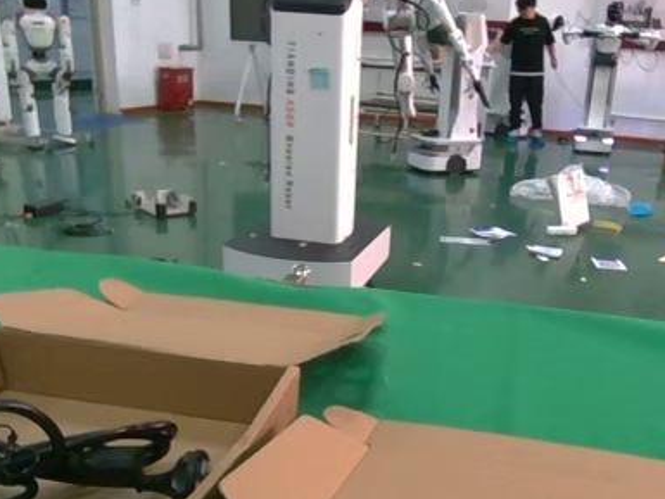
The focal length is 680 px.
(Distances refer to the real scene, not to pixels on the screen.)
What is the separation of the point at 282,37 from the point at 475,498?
2.343 meters

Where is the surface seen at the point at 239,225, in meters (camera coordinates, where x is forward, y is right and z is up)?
(3.886, -0.507, 0.129)

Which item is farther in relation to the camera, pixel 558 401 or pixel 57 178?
pixel 57 178

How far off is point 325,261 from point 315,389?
187.7 cm

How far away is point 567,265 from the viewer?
3439 millimetres

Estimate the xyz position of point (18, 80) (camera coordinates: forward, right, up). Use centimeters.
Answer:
(570.5, -242.3, 130.6)

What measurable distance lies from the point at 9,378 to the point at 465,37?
536.1 cm

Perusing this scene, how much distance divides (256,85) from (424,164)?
2419mm

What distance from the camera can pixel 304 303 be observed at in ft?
2.451

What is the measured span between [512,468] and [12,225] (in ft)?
12.483

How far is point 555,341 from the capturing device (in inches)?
26.49

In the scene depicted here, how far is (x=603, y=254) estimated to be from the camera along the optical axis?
3.620 meters

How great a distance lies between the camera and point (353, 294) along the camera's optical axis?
77.8cm

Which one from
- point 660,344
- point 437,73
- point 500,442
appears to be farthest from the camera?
point 437,73

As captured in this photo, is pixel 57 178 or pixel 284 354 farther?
pixel 57 178

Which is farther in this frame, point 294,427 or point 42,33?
point 42,33

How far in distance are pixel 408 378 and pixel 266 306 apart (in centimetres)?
20.4

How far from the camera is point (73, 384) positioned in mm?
542

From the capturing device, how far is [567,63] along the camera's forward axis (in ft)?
20.706

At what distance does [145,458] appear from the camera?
421mm

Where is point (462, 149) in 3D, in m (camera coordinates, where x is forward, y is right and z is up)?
(5.502, 1.060, 0.814)

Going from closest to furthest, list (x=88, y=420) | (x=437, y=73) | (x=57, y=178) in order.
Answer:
(x=88, y=420) < (x=57, y=178) < (x=437, y=73)

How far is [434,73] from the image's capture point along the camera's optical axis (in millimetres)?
5499
